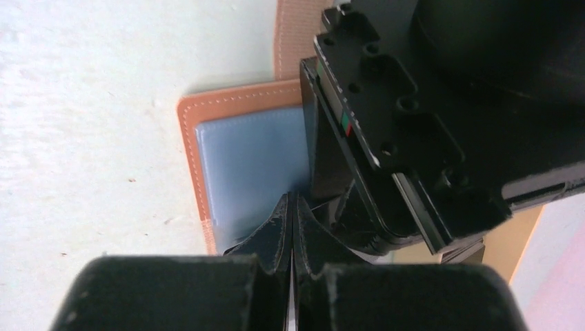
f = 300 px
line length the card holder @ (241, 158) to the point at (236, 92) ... 1.1 inches
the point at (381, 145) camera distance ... 2.7 inches
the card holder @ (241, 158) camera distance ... 5.1 inches
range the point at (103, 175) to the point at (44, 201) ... 0.8 inches
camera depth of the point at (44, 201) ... 4.3 inches
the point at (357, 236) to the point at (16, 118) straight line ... 4.6 inches
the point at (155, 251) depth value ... 5.5 inches
